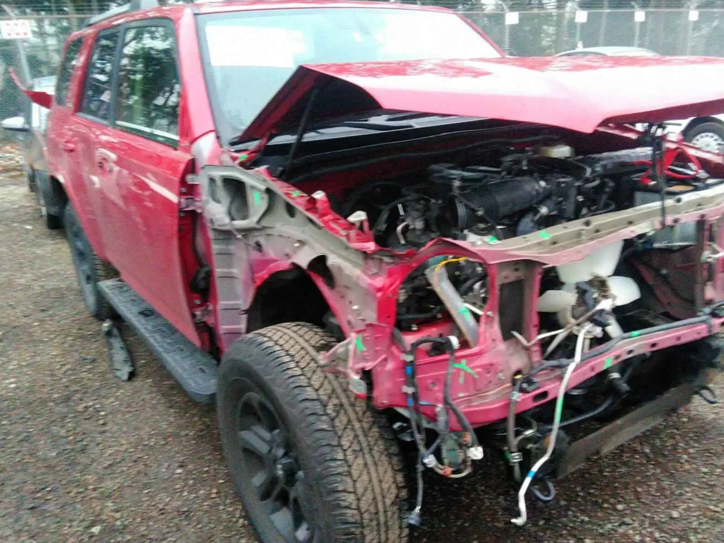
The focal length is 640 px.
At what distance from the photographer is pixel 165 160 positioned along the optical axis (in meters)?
2.78

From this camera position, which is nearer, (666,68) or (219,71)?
(666,68)

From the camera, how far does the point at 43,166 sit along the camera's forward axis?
6207mm

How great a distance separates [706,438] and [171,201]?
2.63m

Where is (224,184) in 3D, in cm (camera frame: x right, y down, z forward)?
(-53, -33, 245)

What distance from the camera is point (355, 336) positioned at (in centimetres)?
181

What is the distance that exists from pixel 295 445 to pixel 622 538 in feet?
4.32

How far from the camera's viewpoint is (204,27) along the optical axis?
2.97m

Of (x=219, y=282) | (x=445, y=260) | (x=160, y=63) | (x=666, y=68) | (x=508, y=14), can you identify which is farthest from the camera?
(x=508, y=14)

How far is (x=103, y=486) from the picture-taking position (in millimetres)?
2873

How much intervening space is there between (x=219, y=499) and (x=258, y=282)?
39.4 inches

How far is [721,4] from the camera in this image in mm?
27300

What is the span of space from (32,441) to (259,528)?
158 centimetres

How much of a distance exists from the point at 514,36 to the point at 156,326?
53.7ft

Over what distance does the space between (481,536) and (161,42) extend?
265cm

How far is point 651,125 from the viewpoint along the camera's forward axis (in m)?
2.24

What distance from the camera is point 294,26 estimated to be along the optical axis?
10.4 feet

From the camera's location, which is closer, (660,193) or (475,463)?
(660,193)

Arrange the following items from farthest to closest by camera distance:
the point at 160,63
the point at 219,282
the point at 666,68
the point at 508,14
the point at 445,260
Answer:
the point at 508,14, the point at 160,63, the point at 219,282, the point at 666,68, the point at 445,260

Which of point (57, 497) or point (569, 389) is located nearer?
point (569, 389)

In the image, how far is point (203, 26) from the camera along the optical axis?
2.97m

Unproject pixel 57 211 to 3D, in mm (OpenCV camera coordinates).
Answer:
(-2494, -489, 5319)

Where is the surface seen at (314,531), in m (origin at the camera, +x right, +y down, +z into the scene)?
(-0.14, 0.80, 1.98)
